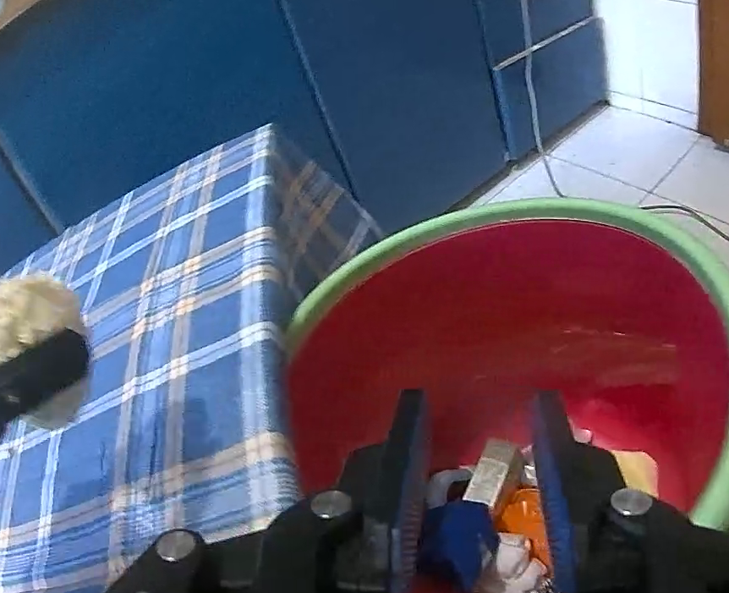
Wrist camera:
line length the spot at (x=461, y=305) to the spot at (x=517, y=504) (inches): 6.9
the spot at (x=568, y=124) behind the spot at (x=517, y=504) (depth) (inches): 32.3
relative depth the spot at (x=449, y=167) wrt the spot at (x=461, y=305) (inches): 28.3
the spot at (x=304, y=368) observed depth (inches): 11.6
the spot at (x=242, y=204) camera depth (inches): 14.4
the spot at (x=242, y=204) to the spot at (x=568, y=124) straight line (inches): 43.2
